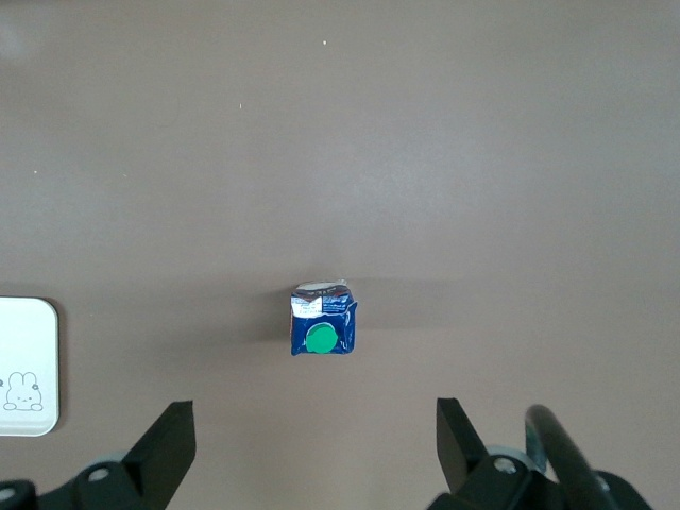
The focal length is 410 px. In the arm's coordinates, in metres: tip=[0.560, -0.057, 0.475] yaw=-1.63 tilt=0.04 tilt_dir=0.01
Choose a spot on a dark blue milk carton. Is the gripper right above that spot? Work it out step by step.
Dark blue milk carton: pixel (322, 305)
Where the gripper would land: (333, 272)
Error right in the picture ≈ -0.008 m
Error up in the picture ≈ -0.014 m
Picture right, in the arm's axes = (cos(yaw), sin(yaw)) = (cos(-1.63), sin(-1.63)) = (-0.059, -0.998)
Picture up, in the arm's axes = (-sin(yaw), cos(yaw)) = (0.998, -0.059)
Move = error right × picture right + error up × picture up = -0.008 × (-0.059, -0.998) + (-0.014) × (0.998, -0.059) = (-0.013, 0.009) m
Target = tip + move = (0.560, -0.057) + (-0.013, 0.009) = (0.547, -0.048) m
Length of the move = √((-0.013)² + 0.009²) = 0.016 m
Lined up (within 0.02 m)? 0.016 < 0.02, so yes
